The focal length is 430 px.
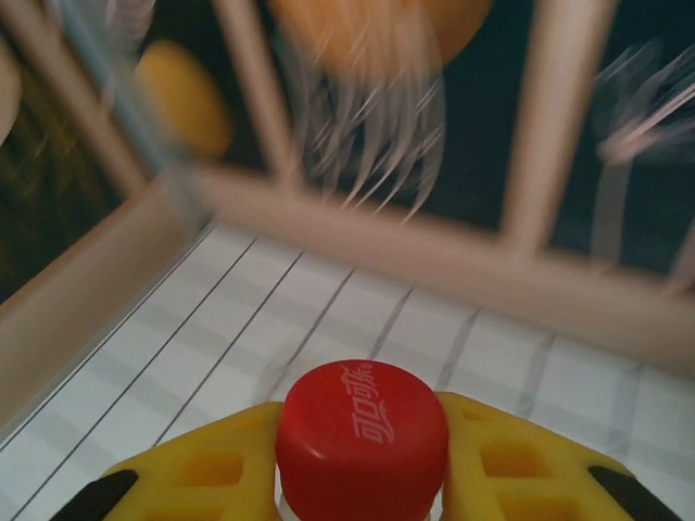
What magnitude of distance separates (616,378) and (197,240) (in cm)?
70.0

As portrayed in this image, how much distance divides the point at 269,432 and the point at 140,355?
2.153 ft

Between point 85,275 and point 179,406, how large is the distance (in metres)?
0.292

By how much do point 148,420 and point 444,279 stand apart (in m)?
0.460

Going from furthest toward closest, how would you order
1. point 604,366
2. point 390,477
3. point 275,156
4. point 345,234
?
point 345,234 > point 275,156 > point 604,366 > point 390,477

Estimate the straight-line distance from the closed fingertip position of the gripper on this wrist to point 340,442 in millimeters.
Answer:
23

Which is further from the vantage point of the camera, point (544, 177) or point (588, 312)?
point (588, 312)

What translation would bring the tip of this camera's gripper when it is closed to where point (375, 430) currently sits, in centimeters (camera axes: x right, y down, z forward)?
(0.3, -0.6, -2.0)

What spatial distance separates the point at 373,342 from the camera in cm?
60.4

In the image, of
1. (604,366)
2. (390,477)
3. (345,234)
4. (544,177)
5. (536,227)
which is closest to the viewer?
(390,477)

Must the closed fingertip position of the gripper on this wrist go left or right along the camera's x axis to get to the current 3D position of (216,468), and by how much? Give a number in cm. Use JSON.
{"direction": "left", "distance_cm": 2.2}

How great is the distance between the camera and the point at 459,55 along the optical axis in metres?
0.394

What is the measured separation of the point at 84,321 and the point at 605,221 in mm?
765

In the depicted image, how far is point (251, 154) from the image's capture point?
655mm

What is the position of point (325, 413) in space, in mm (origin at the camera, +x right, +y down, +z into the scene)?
(-4, 26, 75)

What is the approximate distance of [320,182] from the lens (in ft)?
2.042

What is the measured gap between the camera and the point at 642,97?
13.58 inches

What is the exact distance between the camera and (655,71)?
12.91 inches

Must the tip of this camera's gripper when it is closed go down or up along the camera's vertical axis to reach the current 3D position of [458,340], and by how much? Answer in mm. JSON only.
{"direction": "down", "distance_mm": 68}

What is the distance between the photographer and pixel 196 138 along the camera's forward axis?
2.286ft

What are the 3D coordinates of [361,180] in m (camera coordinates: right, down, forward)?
(0.019, -0.113, 0.578)

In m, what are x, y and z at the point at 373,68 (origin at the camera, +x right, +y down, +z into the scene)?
(0.027, -0.205, 0.447)

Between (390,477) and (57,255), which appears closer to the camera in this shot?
(390,477)

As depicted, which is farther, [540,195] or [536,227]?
[536,227]

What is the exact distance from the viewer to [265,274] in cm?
71.9

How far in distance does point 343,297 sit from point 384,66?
1.119 feet

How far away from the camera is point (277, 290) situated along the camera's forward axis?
2.270 ft
